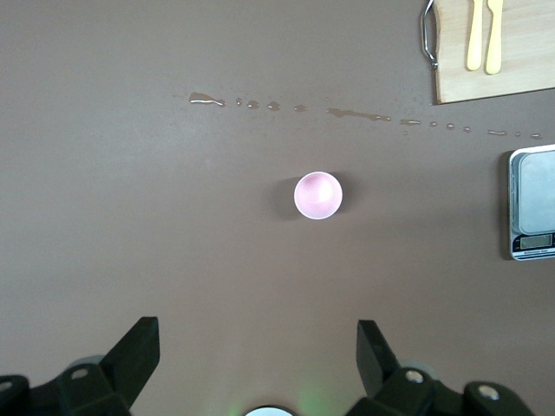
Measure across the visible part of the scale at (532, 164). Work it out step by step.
Physical size ≈ 20.4 cm
Edges: (531, 147), (531, 259)
Size in the image = 259 - 147 = 112 px
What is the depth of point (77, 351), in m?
0.699
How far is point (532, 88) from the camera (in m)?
0.562
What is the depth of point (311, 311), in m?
0.664
